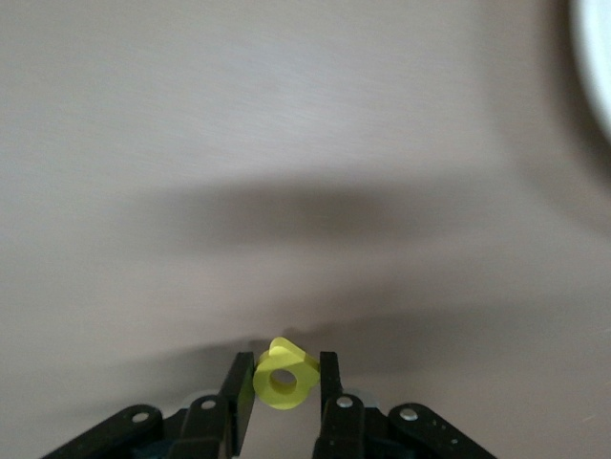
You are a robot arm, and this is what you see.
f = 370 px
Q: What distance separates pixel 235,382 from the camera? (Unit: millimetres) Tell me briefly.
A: 134 mm from the camera.
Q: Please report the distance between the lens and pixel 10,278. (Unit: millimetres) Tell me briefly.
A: 165 mm, roughly.
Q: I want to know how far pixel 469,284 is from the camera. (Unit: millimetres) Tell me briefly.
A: 170 mm, roughly.
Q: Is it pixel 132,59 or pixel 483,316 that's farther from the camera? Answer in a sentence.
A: Pixel 483,316 is further away.
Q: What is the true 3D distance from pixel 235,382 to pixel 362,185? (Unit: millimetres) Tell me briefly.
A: Estimated: 94 mm.
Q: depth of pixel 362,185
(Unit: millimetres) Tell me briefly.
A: Roughly 160 mm from the viewpoint.
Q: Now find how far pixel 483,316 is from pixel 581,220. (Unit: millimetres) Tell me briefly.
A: Estimated: 62 mm.
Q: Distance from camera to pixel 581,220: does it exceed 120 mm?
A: yes
